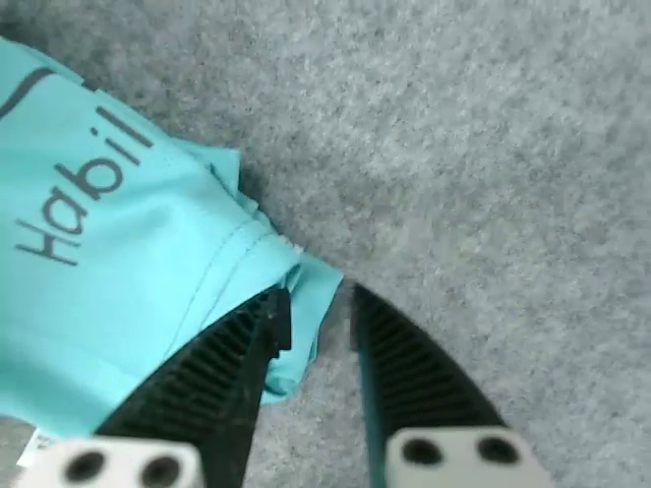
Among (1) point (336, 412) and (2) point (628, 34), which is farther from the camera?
(1) point (336, 412)

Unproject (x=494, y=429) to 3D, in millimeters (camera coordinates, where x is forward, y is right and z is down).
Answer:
(81, 31, 34)

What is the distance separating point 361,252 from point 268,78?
7.2cm

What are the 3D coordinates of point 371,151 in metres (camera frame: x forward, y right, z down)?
(0.162, 0.018, -0.030)

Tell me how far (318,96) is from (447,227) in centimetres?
6.7

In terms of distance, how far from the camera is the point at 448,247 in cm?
17.7

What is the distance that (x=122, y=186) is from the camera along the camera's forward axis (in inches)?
5.64

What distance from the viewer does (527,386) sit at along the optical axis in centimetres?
20.2

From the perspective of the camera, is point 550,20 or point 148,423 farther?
point 550,20

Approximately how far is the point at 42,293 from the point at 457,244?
14.9cm

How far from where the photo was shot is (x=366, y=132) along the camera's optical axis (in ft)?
0.524

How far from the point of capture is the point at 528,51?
0.148m

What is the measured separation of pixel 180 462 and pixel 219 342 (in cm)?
3.6

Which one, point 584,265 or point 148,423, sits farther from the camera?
point 584,265

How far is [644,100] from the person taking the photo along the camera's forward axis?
15.4 cm

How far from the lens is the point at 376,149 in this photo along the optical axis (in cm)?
16.2

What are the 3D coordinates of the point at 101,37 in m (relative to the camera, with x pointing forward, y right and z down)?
(0.150, -0.071, -0.065)

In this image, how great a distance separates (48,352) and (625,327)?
223 mm

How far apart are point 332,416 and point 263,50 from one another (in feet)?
0.520

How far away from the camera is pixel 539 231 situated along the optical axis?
6.82 inches

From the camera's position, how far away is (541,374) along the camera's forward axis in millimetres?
199

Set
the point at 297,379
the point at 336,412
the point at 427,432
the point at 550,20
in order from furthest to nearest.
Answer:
the point at 336,412
the point at 297,379
the point at 550,20
the point at 427,432

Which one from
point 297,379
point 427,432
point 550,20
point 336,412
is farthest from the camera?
point 336,412
